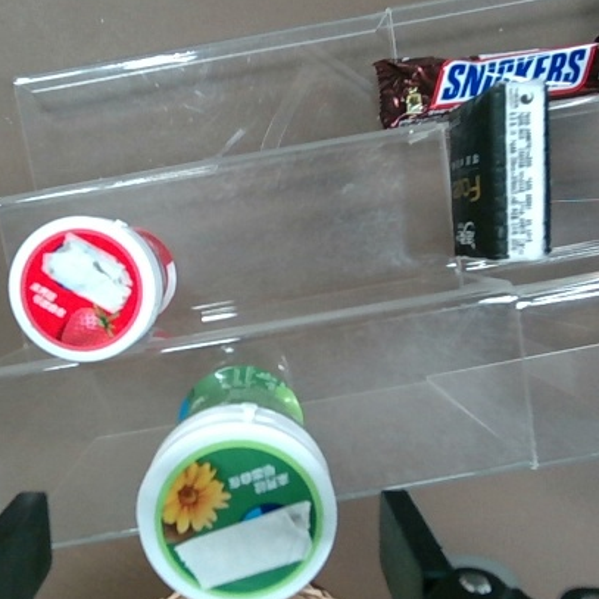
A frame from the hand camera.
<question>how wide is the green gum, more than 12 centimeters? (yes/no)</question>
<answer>no</answer>
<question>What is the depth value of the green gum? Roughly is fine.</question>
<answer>approximately 15 centimeters</answer>
